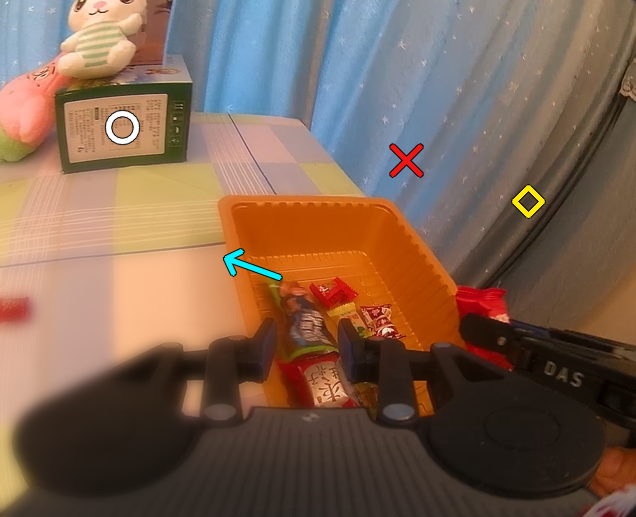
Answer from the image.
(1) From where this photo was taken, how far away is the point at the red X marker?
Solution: Around 87.2 cm
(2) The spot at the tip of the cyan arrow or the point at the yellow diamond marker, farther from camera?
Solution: The point at the yellow diamond marker
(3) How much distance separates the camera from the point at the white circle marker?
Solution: Around 32.7 cm
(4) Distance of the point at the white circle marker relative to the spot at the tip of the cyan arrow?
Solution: Around 24.5 cm
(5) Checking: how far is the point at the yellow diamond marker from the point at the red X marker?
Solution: Around 57.5 cm
